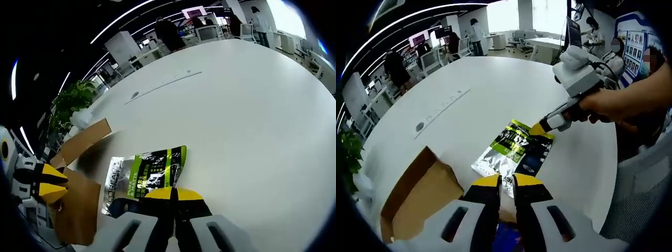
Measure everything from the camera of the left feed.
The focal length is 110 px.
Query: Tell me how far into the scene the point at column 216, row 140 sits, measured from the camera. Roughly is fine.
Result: roughly 14 cm
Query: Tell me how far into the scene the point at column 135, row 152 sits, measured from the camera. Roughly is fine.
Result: roughly 20 cm
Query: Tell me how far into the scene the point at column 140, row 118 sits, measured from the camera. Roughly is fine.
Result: roughly 26 cm
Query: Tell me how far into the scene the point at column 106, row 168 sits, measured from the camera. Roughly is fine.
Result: roughly 21 cm
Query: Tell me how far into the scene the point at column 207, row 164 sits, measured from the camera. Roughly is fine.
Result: roughly 13 cm
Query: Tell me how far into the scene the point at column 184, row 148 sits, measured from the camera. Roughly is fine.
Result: roughly 15 cm
